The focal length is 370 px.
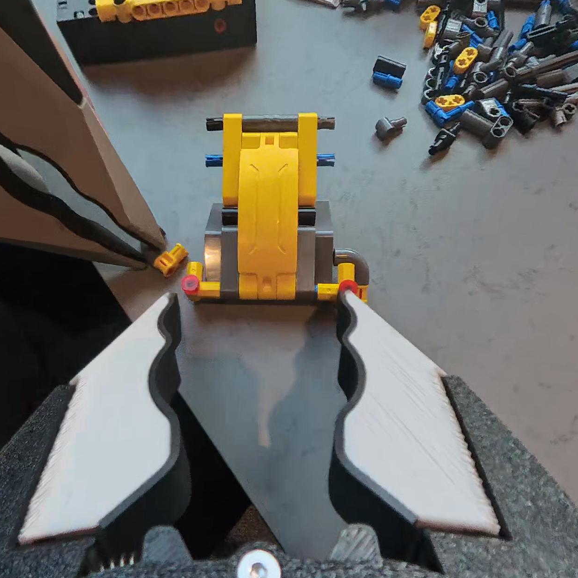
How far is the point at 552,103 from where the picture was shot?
21.8 cm

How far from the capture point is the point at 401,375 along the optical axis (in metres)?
0.094

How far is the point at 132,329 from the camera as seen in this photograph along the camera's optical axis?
10.7 centimetres

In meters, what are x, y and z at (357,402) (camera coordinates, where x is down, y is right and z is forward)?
(0.027, 0.015, 0.085)

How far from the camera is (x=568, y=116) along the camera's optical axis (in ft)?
0.729

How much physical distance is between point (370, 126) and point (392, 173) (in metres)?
0.032

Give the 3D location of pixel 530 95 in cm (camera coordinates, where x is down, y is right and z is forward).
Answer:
(-9.9, 12.6, 22.4)

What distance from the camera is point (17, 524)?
5.3 cm

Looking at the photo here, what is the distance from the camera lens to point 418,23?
0.249 m

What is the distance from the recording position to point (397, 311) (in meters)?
0.175

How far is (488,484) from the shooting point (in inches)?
2.64

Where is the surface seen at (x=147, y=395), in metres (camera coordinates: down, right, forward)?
(0.025, -0.033, 0.082)

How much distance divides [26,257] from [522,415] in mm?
373

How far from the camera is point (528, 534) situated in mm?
59
